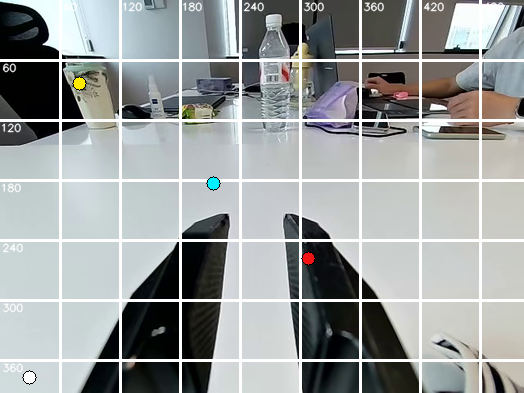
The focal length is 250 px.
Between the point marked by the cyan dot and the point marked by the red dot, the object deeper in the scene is the point marked by the cyan dot.
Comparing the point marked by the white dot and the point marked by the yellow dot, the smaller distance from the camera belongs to the point marked by the white dot.
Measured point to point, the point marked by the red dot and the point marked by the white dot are 7.1 in apart.
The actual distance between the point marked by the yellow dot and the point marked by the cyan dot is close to 18.6 in.
